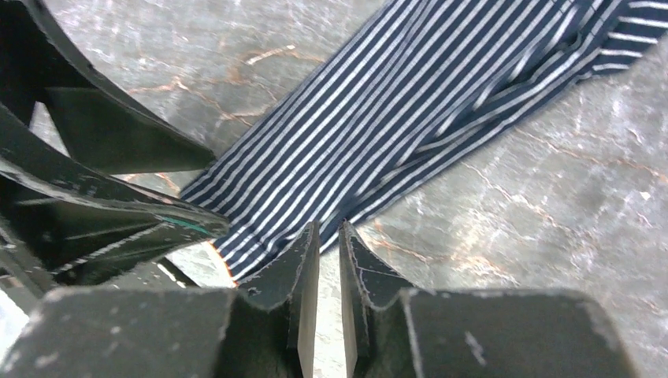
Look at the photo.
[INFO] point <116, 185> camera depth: 0.140 m
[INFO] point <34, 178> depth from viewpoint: 0.107 m
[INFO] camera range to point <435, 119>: 0.186 m
